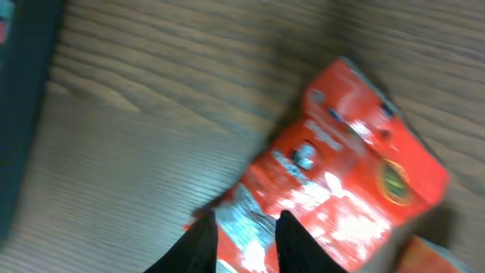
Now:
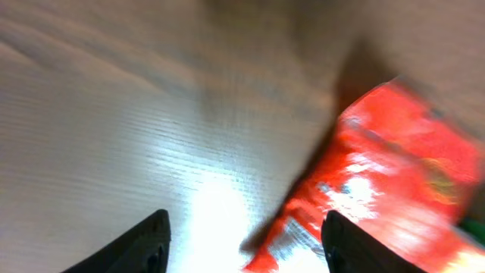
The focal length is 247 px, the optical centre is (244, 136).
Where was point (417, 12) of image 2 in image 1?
[460, 70]
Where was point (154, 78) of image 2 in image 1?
[225, 124]
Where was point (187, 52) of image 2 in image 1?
[254, 104]
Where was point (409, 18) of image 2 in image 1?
[453, 75]
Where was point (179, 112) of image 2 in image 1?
[243, 153]
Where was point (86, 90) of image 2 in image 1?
[172, 132]
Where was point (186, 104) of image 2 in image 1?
[250, 146]
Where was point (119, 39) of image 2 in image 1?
[202, 93]
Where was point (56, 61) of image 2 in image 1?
[155, 110]
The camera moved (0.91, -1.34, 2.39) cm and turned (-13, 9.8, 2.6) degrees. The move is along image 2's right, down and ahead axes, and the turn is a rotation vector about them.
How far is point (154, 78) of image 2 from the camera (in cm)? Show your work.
In image 1: (225, 124)
Lens distortion: small
With the camera's turn undone = (225, 124) rotated by (13, -9.8, -2.6) degrees = (178, 67)
Parallax in x = 178 - 154 = 24 px
Pixels from centre = 178 - 244 = -66 px
Depth = (focal length × move right - pixels from centre × move ahead) / parallax = (247 × 0.91 - (-66) × 2.39) / 24 = (224.77 - (-157.74)) / 24 = 382.51 / 24 = 15.9 cm
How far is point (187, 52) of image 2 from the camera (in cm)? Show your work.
In image 1: (254, 104)
Lens distortion: small
With the camera's turn undone = (254, 104) rotated by (13, -9.8, -2.6) degrees = (208, 44)
Parallax in x = 208 - 187 = 21 px
Pixels from centre = 208 - 244 = -36 px
Depth = (focal length × move right - pixels from centre × move ahead) / parallax = (247 × 0.91 - (-36) × 2.39) / 21 = (224.77 - (-86.04)) / 21 = 310.81 / 21 = 14.8 cm
